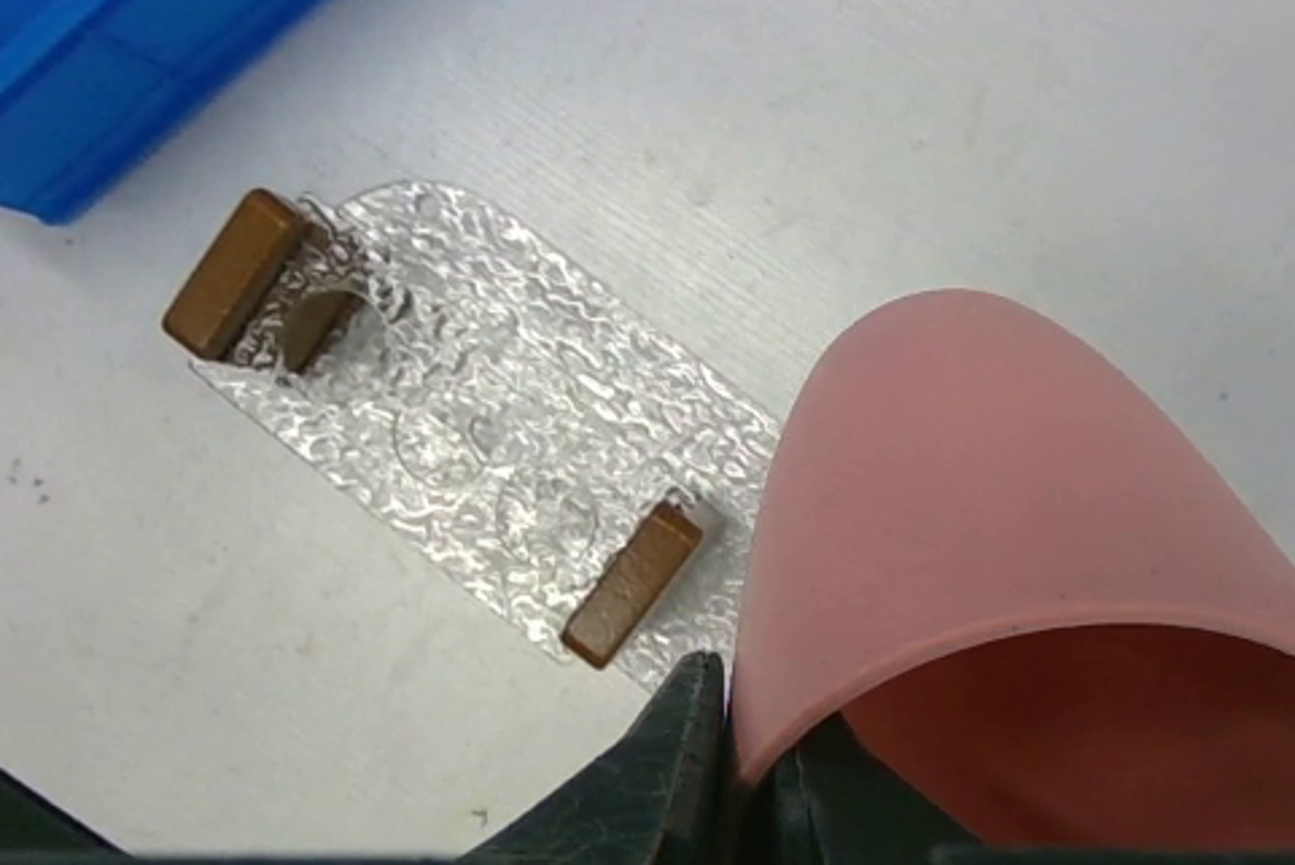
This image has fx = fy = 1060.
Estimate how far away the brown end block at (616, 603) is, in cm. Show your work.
Physical size ~ 5.8 cm
Endpoints: (579, 653), (685, 514)
Apparent size = sqrt((685 - 579)**2 + (653 - 514)**2) = 175 px
Distance = focal length * physical size / apparent size = 1060 * 5.8 / 175 = 35.1 cm
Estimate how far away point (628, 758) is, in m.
0.103
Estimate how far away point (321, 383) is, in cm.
43.0
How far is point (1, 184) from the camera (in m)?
0.391
